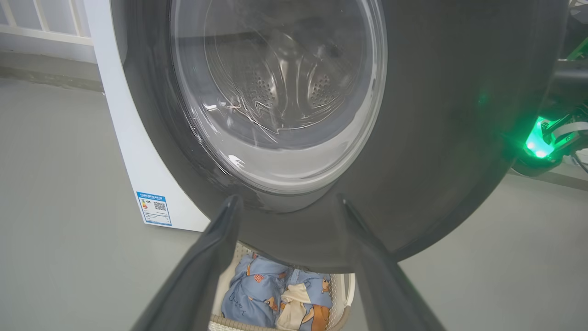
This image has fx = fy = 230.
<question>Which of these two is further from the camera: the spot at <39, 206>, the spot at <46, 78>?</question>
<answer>The spot at <46, 78>, by depth.</answer>
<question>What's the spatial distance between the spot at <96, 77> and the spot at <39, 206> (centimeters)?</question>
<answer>That's roughly 81.7 centimetres.</answer>
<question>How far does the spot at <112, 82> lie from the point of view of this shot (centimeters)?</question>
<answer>It's 36.9 centimetres away.</answer>
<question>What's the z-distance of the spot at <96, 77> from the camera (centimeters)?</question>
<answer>110.2 centimetres from the camera.</answer>
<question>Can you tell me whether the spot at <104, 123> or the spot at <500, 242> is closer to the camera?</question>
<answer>The spot at <500, 242> is closest.</answer>
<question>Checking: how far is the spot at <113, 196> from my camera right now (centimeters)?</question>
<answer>65.1 centimetres, roughly.</answer>
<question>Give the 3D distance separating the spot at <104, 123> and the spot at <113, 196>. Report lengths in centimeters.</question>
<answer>Estimated: 47.6 centimetres.</answer>
